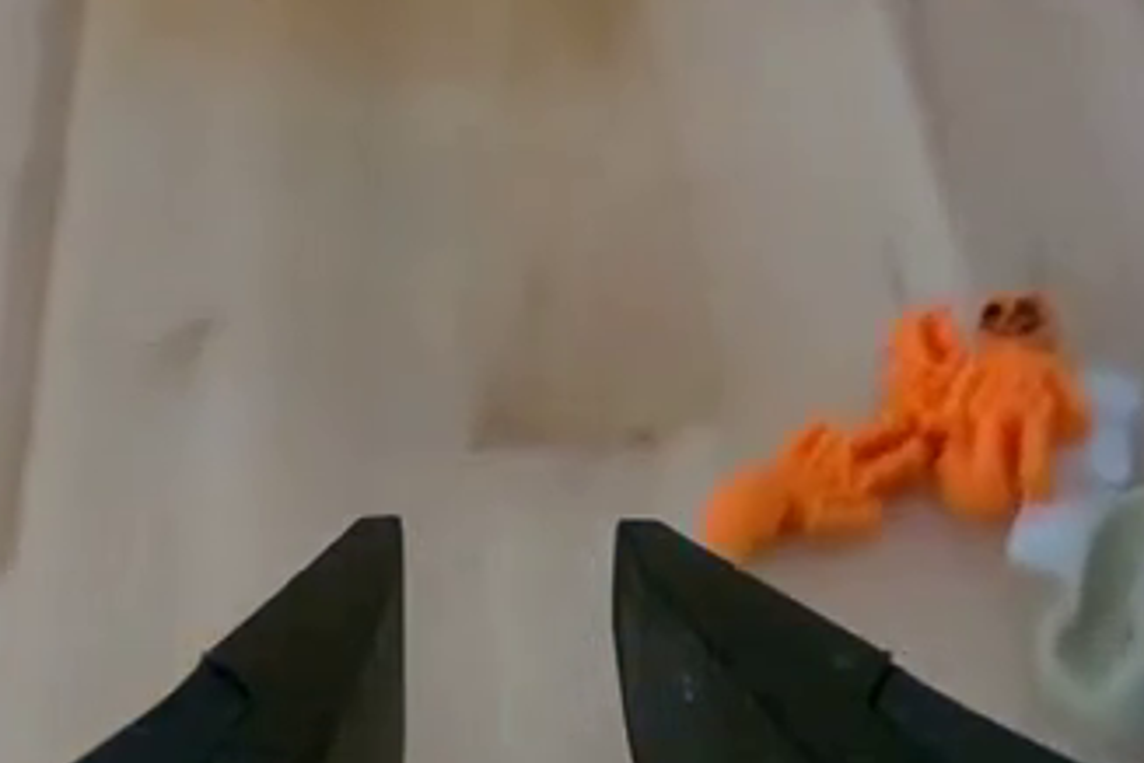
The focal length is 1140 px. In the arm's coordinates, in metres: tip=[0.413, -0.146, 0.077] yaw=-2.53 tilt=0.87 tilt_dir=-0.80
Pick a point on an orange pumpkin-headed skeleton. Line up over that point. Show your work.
Orange pumpkin-headed skeleton: at (984, 411)
Going straight down, the gripper lands at: (568, 736)
Gap right in the picture: about 0.066 m
Gap up in the picture: about 0.040 m
Picture right, in the arm's axes = (cos(yaw), sin(yaw)) = (cos(-2.53), sin(-2.53)) = (-0.819, -0.574)
Picture up, in the arm's axes = (-sin(yaw), cos(yaw)) = (0.574, -0.819)
Move = gap right * picture right + gap up * picture up = 0.066 * (-0.819, -0.574) + 0.040 * (0.574, -0.819) = (-0.031, -0.071) m
New position = tip + move = (0.413, -0.146) + (-0.031, -0.071) = (0.382, -0.217) m
Length of the move = sqrt((-0.031)^2 + (-0.071)^2) = 0.077 m
Lined up already (within 0.02 m)? 0.077 >= 0.02, so no
